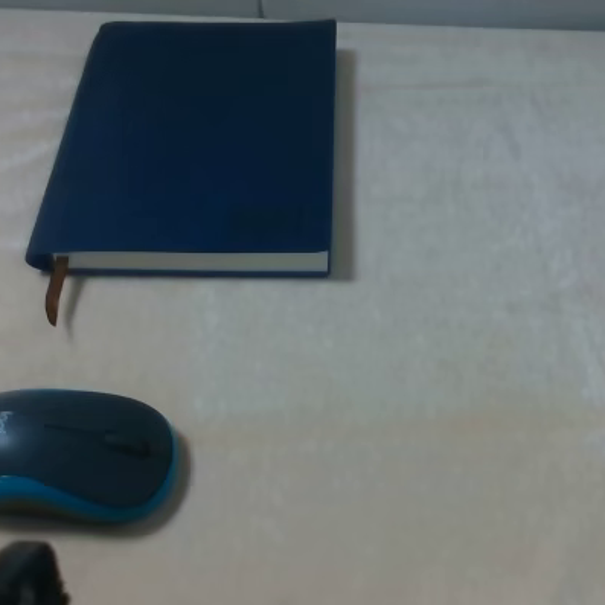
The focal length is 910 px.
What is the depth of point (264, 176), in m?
0.514
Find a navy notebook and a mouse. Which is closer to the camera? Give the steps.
Navy notebook: at (194, 165), depth: about 51.8 cm
Mouse: at (92, 456), depth: about 38.0 cm
Depths: 38.0 < 51.8
Answer: mouse
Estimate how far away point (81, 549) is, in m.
0.394
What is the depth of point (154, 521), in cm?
40.2
